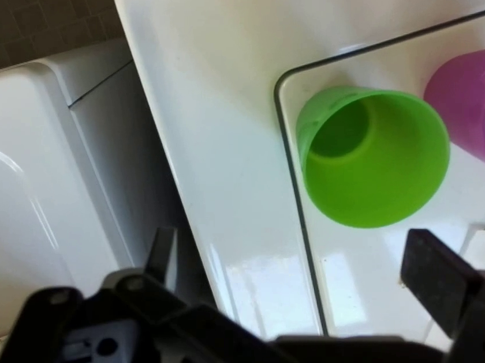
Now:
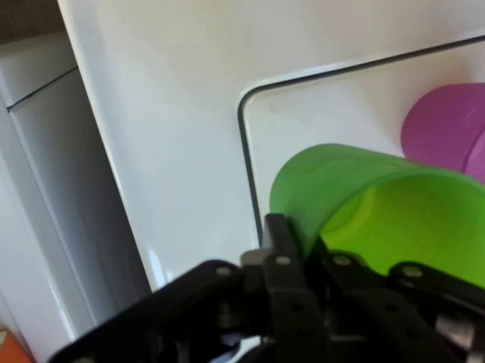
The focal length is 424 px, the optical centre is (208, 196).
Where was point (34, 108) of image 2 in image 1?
[87, 107]
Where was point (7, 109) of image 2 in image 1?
[68, 107]
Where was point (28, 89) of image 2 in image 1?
[82, 90]
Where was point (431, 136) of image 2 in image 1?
[450, 97]
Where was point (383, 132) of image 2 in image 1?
hidden
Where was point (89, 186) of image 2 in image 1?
[132, 181]
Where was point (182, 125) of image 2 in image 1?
[225, 108]
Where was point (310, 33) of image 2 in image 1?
[335, 18]
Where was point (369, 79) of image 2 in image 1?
[390, 55]
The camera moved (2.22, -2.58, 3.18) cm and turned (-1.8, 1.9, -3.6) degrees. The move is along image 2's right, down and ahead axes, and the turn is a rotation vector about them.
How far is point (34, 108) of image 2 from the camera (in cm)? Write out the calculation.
In image 1: (87, 107)
Lens distortion: small
Without the rotation = (87, 107) rotated by (1.8, -1.9, 3.6) degrees = (77, 84)
Parallax in x = 77 - 34 = 43 px
Pixels from centre = 77 - 208 = -131 px
Depth = (focal length * move right - pixels from centre * move ahead) / parallax = (424 * 2.22 - (-131) * 3.18) / 43 = (941.28 - (-416.58)) / 43 = 1357.86 / 43 = 31.6 cm
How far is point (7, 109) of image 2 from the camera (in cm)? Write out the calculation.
In image 1: (68, 107)
Lens distortion: small
Without the rotation = (68, 107) rotated by (1.8, -1.9, 3.6) degrees = (58, 83)
Parallax in x = 58 - 7 = 51 px
Pixels from centre = 58 - 208 = -150 px
Depth = (focal length * move right - pixels from centre * move ahead) / parallax = (424 * 2.22 - (-150) * 3.18) / 51 = (941.28 - (-477)) / 51 = 1418.28 / 51 = 27.8 cm
